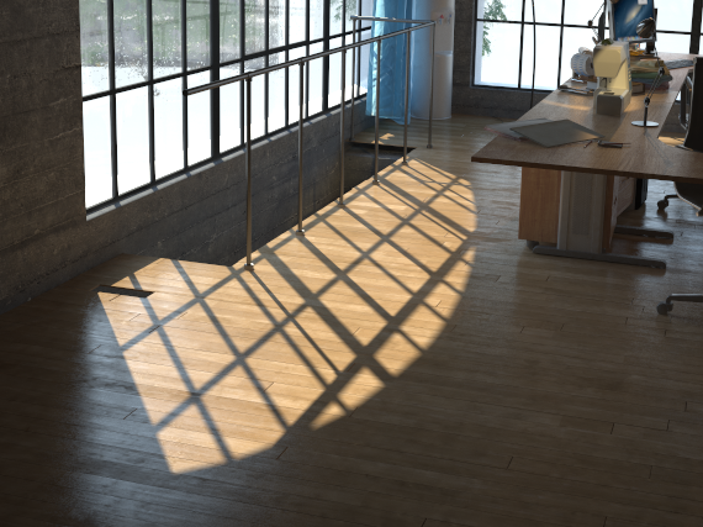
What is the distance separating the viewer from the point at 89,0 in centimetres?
3115

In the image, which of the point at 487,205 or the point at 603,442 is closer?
the point at 603,442

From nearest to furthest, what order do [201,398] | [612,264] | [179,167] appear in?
1. [201,398]
2. [612,264]
3. [179,167]

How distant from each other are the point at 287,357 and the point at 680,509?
147 cm

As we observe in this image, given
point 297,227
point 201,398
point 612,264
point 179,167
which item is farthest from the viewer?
point 179,167

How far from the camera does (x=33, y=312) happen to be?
420cm

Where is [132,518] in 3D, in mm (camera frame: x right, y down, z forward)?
(-535, 624, 2838)

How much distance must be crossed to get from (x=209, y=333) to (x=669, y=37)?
18252 millimetres

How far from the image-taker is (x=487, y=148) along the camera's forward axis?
3601mm

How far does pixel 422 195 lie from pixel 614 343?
220 cm

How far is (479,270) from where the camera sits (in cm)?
471

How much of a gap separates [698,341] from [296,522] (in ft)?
6.06

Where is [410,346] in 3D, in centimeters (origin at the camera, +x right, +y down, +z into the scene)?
(21, 29, 390)

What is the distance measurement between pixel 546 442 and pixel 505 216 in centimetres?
248

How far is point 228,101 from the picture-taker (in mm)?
19895

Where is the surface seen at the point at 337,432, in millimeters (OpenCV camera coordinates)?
(-37, 490, 3274)

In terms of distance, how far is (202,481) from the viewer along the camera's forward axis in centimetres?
301

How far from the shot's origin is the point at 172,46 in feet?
101

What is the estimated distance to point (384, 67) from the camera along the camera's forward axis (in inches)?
293

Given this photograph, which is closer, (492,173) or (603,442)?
(603,442)

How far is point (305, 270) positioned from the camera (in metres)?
4.69

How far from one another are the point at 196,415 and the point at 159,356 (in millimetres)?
487

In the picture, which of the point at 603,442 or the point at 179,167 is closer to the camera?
the point at 603,442
